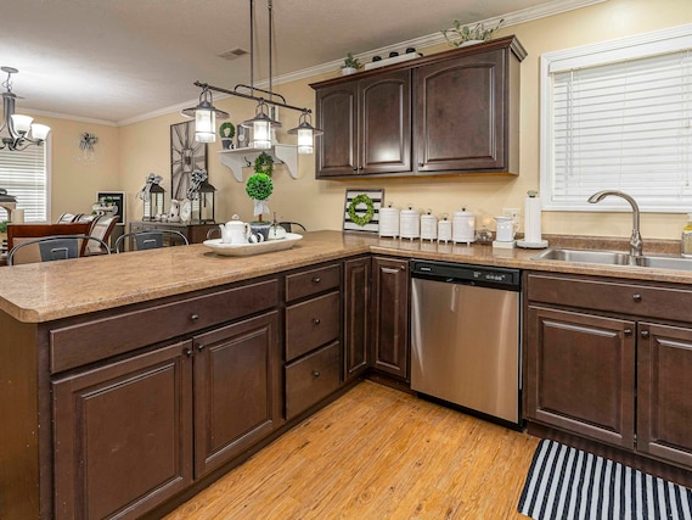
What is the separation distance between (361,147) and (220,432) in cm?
221

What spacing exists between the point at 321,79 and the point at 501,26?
1638 mm

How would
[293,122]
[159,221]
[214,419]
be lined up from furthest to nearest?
[159,221] → [293,122] → [214,419]

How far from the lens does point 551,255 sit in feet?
8.31

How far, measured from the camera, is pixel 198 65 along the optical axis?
3868mm

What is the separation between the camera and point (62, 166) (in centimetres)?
593

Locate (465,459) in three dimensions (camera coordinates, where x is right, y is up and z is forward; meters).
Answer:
(0.57, -0.95, 2.01)

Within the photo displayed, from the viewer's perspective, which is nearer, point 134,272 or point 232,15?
point 134,272

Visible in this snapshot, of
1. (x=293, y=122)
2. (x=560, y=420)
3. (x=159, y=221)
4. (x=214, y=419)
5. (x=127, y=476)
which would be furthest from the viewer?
(x=159, y=221)

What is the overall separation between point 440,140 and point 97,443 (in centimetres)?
243

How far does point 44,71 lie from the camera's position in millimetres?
4070

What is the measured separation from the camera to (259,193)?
230cm

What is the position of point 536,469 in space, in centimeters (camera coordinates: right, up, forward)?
(88, -96, 193)

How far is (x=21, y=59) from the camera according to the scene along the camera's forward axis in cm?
374

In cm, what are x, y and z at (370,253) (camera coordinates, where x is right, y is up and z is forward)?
(16, 4, 272)

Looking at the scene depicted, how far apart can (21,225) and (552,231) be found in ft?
11.7

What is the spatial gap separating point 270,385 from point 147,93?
4.21 m

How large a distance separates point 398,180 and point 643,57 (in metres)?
1.72

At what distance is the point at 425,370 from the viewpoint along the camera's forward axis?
98.9 inches

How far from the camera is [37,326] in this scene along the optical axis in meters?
1.21

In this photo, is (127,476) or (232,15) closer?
(127,476)

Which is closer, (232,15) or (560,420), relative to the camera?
(560,420)

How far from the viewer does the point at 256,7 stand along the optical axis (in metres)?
2.73
